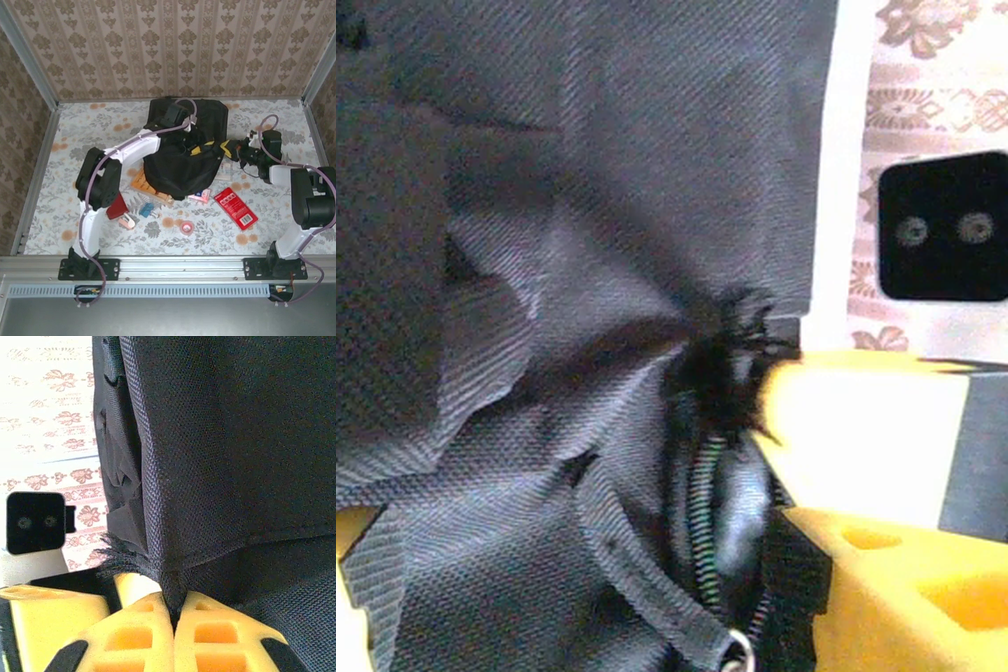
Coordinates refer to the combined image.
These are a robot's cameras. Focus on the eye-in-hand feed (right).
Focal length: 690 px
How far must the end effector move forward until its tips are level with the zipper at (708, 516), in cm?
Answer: 2.7
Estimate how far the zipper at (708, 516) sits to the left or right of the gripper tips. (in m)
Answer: 0.018 right
